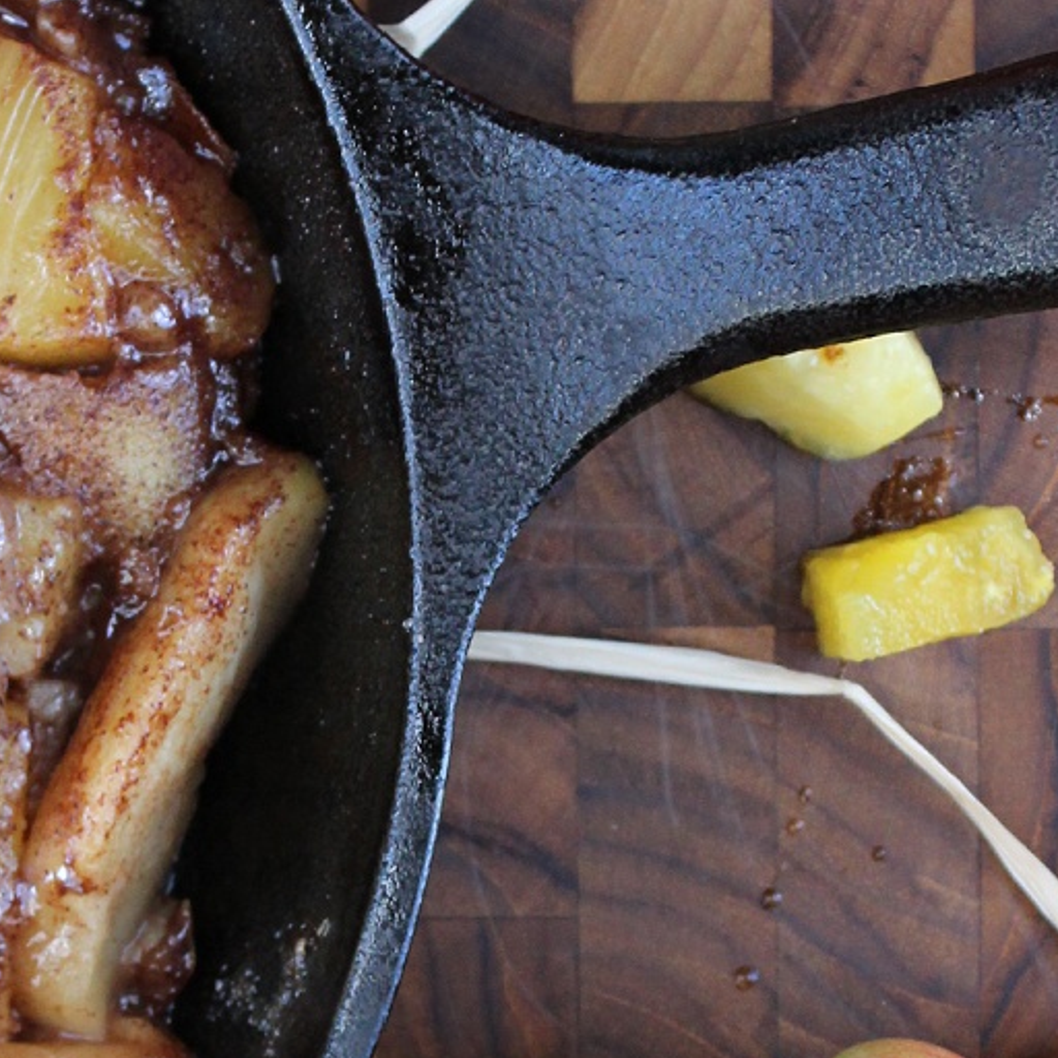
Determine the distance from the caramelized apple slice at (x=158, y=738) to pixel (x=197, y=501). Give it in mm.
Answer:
23 mm
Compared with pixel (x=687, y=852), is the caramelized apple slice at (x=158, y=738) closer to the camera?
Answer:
yes
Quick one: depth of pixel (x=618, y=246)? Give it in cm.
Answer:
28.0 cm
